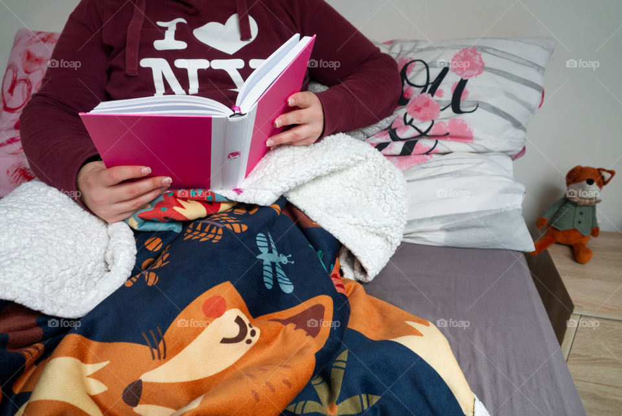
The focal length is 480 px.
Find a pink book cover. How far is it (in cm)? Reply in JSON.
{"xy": [194, 132], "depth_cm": 53.1}
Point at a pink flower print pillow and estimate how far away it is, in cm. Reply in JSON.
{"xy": [464, 96], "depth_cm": 93.7}
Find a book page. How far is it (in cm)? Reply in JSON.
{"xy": [163, 105], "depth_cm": 52.8}
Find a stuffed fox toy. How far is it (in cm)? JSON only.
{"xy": [575, 212], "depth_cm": 103.8}
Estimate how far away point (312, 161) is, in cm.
68.6
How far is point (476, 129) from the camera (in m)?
0.920
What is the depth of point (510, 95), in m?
0.935
